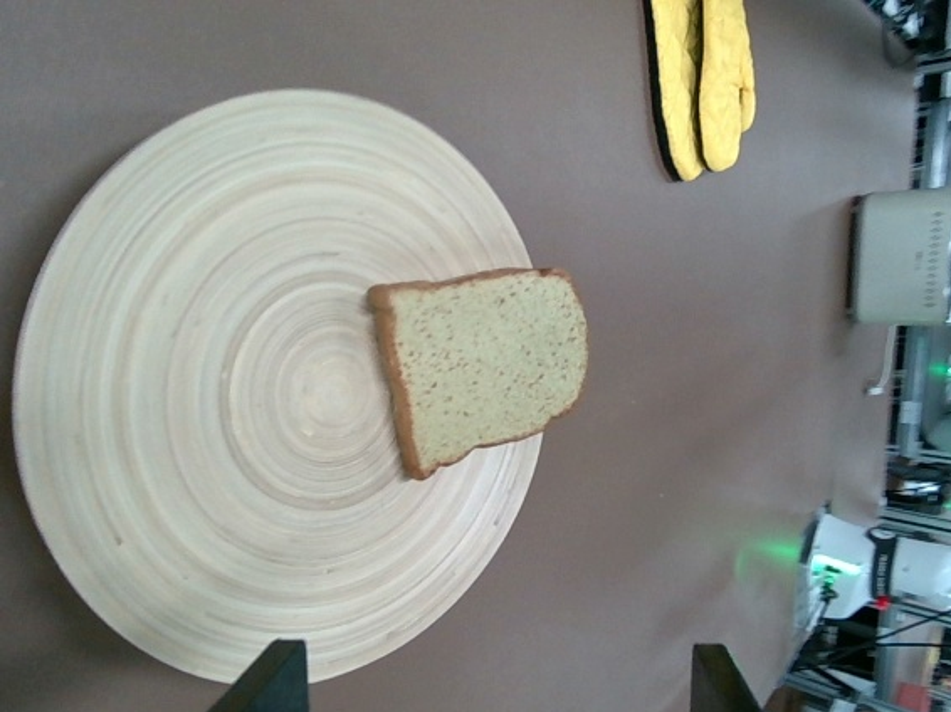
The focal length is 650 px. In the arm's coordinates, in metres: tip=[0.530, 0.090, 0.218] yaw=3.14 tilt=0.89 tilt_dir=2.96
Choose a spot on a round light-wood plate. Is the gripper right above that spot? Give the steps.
Round light-wood plate: at (222, 496)
Where the gripper would land: (170, 492)
Gap right in the image ~ 0.025 m
Gap up in the image ~ -0.011 m
Image right, in the arm's axes = (cos(yaw), sin(yaw)) = (cos(3.14), sin(3.14)) = (-1.000, 0.002)
Image up, in the arm's axes = (-sin(yaw), cos(yaw)) = (-0.002, -1.000)
Move = gap right * image right + gap up * image up = 0.025 * (-1.000, 0.002) + (-0.011) * (-0.002, -1.000) = (-0.025, 0.011) m
Goal = tip + move = (0.530, 0.090) + (-0.025, 0.011) = (0.505, 0.101) m
Length of the move = sqrt((-0.025)**2 + 0.011**2) = 0.027 m
Lined up (within 0.02 m)? 0.027 >= 0.02, so no
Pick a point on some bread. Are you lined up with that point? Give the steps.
Bread: at (483, 351)
Where the gripper would land: (170, 492)
Gap right in the image ~ 0.182 m
Gap up in the image ~ 0.043 m
Image right, in the arm's axes = (cos(yaw), sin(yaw)) = (cos(3.14), sin(3.14)) = (-1.000, 0.002)
Image up, in the arm's axes = (-sin(yaw), cos(yaw)) = (-0.002, -1.000)
Move = gap right * image right + gap up * image up = 0.182 * (-1.000, 0.002) + 0.043 * (-0.002, -1.000) = (-0.182, -0.043) m
Goal = tip + move = (0.530, 0.090) + (-0.182, -0.043) = (0.348, 0.047) m
Length of the move = sqrt((-0.182)**2 + (-0.043)**2) = 0.187 m
Lined up (within 0.02 m)? 0.187 >= 0.02, so no
